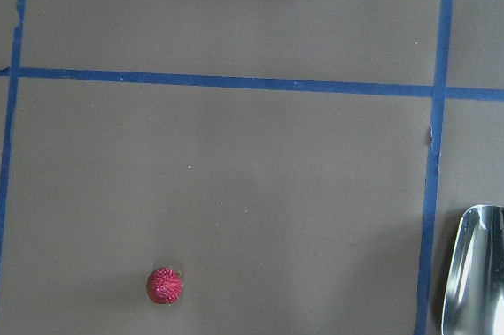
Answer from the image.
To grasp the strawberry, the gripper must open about 0.03 metres.
